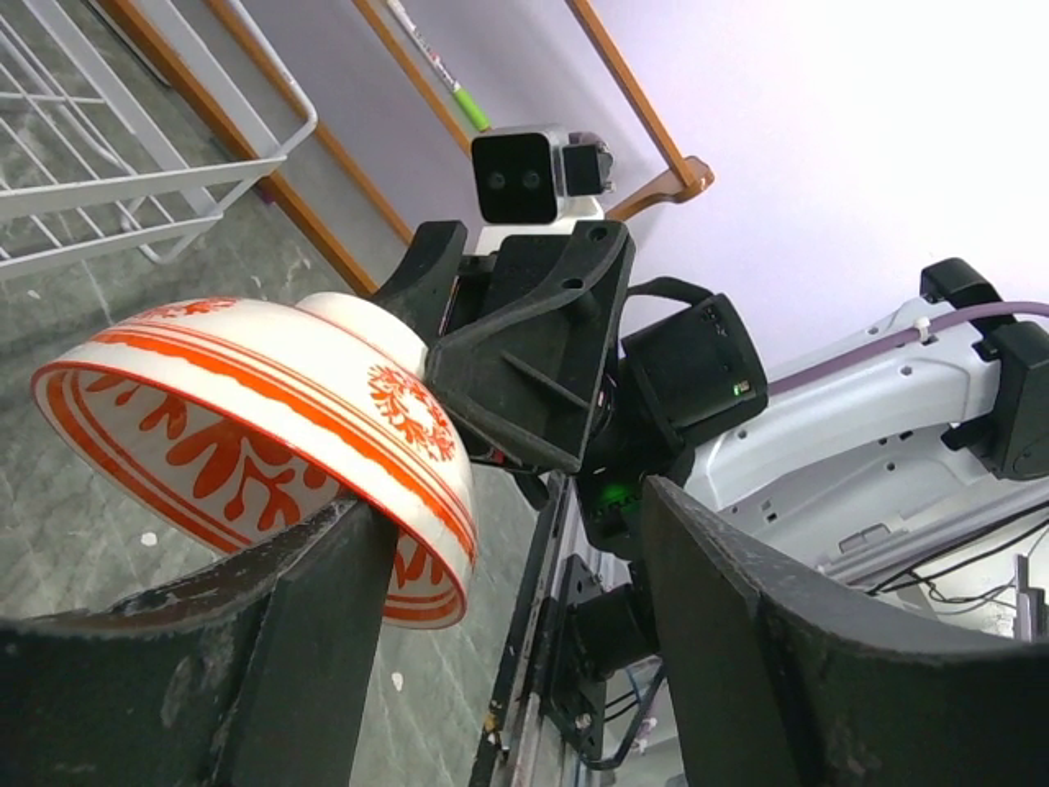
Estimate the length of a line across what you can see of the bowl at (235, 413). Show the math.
Real span ≈ 8.8 cm
Opposite edges: (85, 341), (472, 501)
Apparent span = √((472 - 85)² + (501 - 341)²) = 419 px
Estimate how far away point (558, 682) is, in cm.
48.9
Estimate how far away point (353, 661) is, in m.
0.125
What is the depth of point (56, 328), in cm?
30.3
